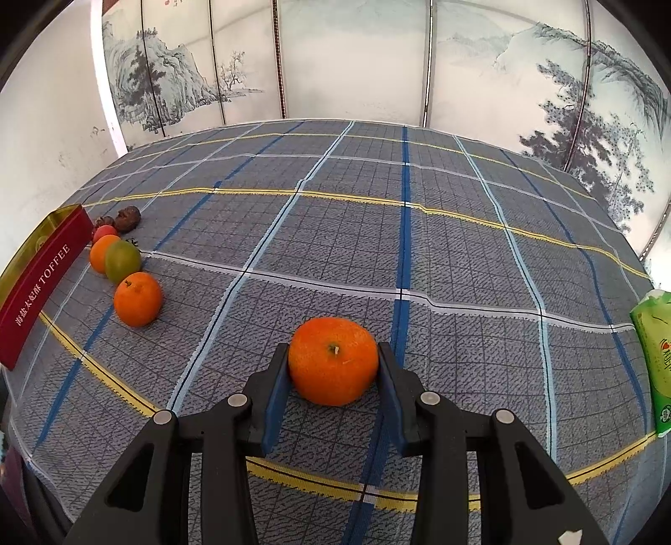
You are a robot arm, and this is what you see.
[request] Could you figure out which of the point at [297, 231] and the point at [391, 191] is farther away?
[reply] point at [391, 191]
[request] So how far is the point at [135, 317] from the point at [297, 231]? Answer in mm.
[reply] 135
[request] Report the depth value at the point at [155, 168]. Answer in mm.
[reply] 361
